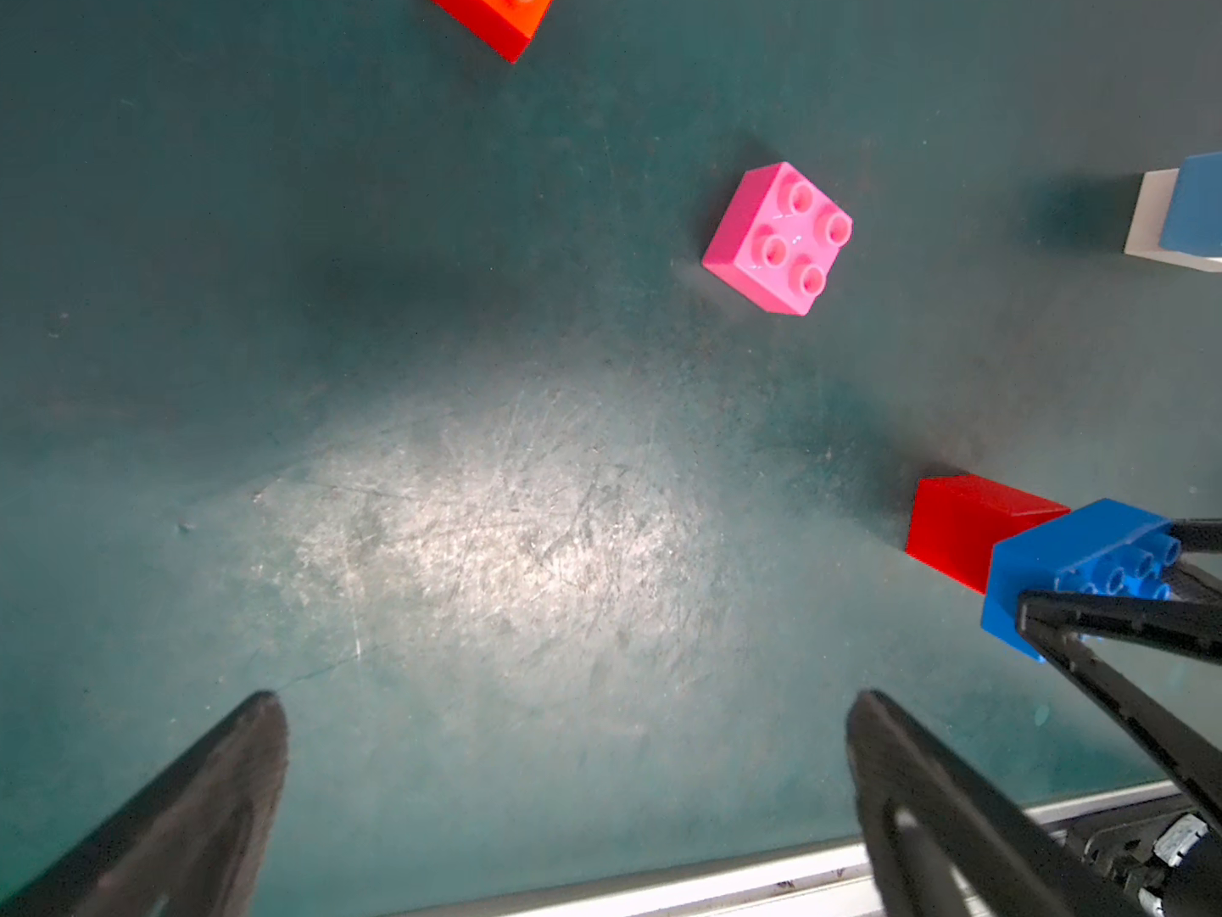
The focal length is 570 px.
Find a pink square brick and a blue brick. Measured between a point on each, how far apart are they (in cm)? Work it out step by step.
Pink square brick: at (784, 232), depth: about 16.8 cm
Blue brick: at (1107, 550), depth: about 17.6 cm
Gap in the image plane: about 13.7 cm
Depth gap = 17.6 - 16.8 = 0.8 cm
Straight-line distance = sqrt(gap in the image plane^2 + depth gap^2) = sqrt(13.7^2 + 0.8^2) = 13.7 cm
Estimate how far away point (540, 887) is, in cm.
21.0
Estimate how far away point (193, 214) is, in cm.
13.7
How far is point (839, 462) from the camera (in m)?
0.213
